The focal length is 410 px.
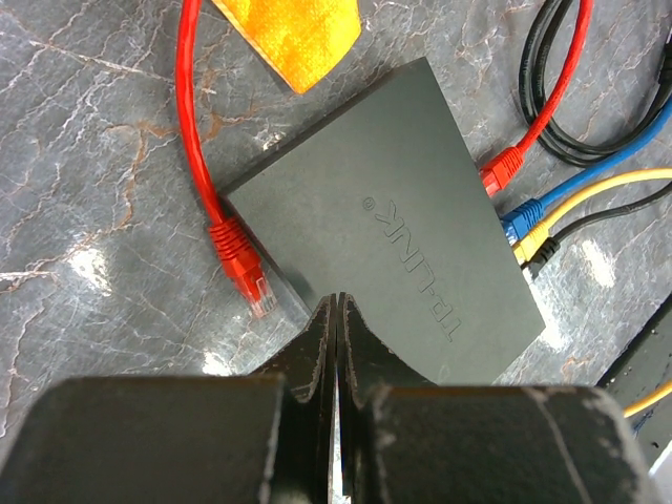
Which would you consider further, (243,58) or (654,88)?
(654,88)

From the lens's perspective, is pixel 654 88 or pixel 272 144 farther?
pixel 654 88

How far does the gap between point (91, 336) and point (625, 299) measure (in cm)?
33.4

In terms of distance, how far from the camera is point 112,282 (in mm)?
157

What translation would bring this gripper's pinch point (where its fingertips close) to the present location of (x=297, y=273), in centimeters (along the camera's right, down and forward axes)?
(-1.5, -1.1, 1.0)

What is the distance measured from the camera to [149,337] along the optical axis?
16.7 centimetres

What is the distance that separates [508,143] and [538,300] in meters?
0.10

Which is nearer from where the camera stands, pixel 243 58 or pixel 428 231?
pixel 243 58

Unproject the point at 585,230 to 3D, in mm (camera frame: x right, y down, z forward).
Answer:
(158, -15, 264)

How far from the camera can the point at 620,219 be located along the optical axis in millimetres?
278

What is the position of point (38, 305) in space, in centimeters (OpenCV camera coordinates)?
(-11.1, 1.9, 14.9)

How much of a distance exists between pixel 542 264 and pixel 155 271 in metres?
0.20

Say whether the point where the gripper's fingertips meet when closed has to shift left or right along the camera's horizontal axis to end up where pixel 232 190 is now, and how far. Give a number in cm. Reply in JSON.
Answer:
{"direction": "left", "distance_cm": 3.7}

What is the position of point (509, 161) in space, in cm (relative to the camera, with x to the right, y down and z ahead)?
(8.5, -4.7, 20.8)

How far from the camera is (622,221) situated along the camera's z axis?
27.9cm

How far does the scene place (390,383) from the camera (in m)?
0.08

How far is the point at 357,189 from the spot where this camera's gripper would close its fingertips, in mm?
47

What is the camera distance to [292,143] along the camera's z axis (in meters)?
0.17

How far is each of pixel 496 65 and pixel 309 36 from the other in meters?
0.11

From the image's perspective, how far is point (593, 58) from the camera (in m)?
0.24

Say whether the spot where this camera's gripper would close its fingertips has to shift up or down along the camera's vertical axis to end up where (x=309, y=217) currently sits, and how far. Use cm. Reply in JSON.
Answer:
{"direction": "up", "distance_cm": 3.2}

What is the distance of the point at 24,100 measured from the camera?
0.14 meters

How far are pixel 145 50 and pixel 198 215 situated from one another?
63 millimetres

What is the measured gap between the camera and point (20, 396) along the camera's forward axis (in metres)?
0.15

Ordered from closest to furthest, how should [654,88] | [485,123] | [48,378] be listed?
[48,378] < [485,123] < [654,88]

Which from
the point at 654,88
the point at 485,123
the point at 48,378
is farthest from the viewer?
the point at 654,88

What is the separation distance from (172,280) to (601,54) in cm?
26.8
